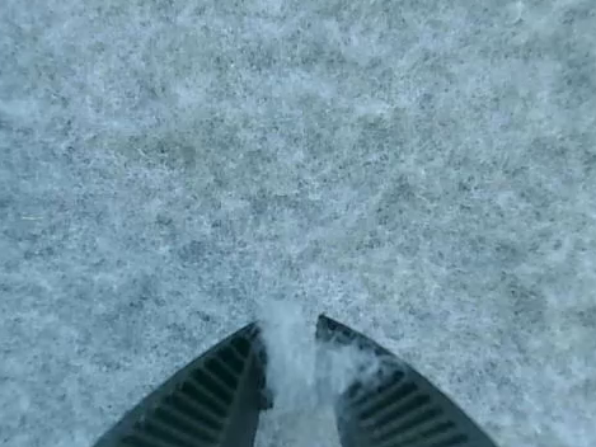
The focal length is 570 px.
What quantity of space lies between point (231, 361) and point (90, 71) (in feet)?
0.273

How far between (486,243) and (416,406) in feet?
0.168

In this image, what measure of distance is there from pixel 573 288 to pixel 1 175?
14.1cm

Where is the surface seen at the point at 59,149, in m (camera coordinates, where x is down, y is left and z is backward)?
(-0.018, 0.059, -0.145)

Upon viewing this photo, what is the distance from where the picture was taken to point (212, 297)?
5.40 inches

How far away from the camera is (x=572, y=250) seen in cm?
13.2

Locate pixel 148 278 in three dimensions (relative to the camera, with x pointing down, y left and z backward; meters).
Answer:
(0.013, 0.036, -0.139)

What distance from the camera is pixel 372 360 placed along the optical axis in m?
0.110

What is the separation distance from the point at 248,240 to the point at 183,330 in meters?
0.026

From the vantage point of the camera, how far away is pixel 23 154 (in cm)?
14.6

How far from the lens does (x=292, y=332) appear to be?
0.134m

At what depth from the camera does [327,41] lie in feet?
0.472

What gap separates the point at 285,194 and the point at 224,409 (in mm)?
56

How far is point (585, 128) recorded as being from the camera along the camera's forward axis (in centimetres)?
13.6

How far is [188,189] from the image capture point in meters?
0.141

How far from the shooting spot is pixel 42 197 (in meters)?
0.144

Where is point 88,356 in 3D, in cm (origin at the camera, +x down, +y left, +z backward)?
(3.2, 5.0, -13.7)
